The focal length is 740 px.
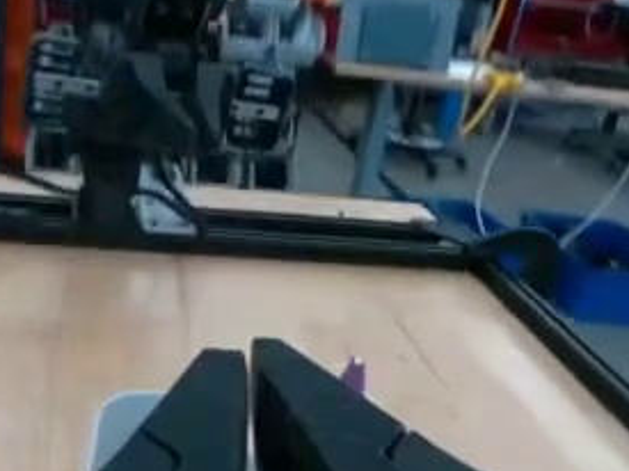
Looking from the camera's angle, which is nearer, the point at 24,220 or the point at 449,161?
the point at 24,220

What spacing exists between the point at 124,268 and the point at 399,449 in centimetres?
58.0

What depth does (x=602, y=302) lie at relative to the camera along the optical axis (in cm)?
260.3

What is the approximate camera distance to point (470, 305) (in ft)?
2.286

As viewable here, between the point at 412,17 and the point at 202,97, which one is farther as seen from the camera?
the point at 412,17

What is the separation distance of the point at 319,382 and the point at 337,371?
46.7 cm

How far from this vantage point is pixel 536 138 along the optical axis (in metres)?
4.712

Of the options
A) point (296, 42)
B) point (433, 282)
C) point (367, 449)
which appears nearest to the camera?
point (367, 449)

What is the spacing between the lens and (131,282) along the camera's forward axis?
60.8cm

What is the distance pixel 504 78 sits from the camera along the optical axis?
234.1 centimetres

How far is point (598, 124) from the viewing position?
487.3 centimetres

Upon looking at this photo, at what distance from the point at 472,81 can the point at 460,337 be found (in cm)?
175.9

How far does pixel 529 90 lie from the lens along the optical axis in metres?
2.363

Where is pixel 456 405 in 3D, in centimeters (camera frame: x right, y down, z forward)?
(9.5, 11.9, 54.3)

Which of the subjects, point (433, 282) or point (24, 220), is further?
point (433, 282)

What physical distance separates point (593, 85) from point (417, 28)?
67.4cm

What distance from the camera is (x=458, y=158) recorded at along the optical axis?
397.8cm

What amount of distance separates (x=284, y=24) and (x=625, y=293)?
4.639 ft

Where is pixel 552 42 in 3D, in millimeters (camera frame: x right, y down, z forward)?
(1251, -1046, 4313)

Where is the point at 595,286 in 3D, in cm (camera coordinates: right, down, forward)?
(87.5, 16.5, 256.9)

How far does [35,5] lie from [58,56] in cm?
199.0

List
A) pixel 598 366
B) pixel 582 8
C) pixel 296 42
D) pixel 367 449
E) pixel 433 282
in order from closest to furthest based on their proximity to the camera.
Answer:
pixel 367 449 → pixel 598 366 → pixel 433 282 → pixel 296 42 → pixel 582 8

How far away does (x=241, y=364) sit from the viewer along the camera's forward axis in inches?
3.79
